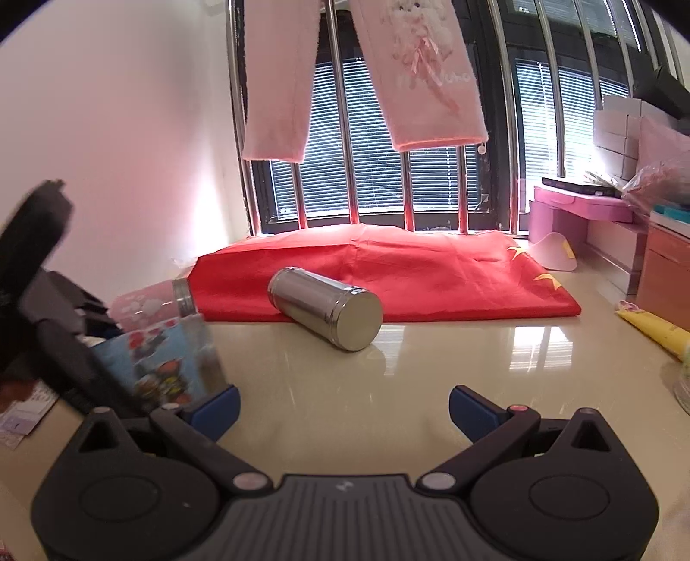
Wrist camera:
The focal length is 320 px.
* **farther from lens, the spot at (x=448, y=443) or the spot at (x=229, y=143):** The spot at (x=229, y=143)
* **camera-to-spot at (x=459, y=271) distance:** 482 millimetres
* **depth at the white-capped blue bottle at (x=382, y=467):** White-capped blue bottle not found
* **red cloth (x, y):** (x=431, y=276)
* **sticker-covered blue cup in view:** Yes
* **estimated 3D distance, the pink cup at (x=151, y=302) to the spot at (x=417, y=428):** 326 millimetres
